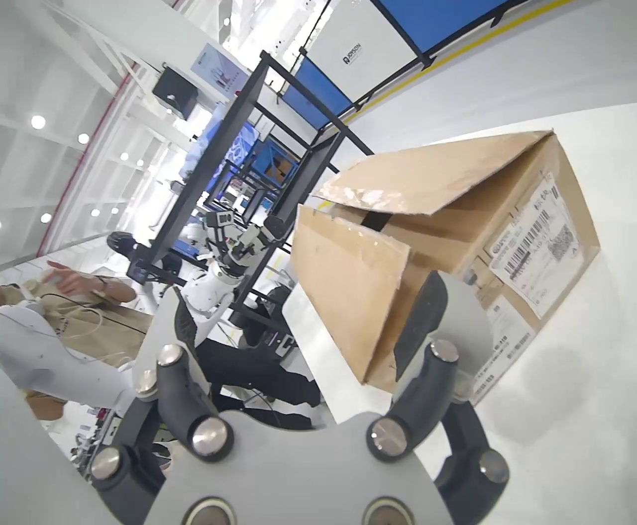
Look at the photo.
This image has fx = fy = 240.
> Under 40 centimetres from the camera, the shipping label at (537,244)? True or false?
True
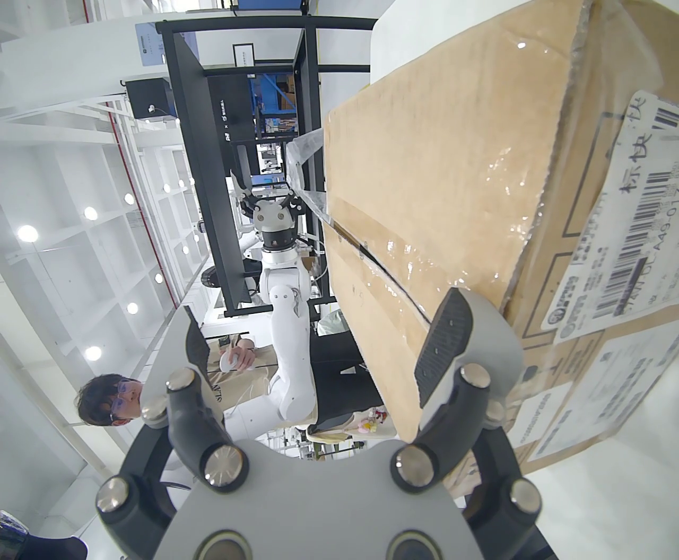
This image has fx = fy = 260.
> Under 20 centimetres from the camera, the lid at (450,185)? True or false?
True
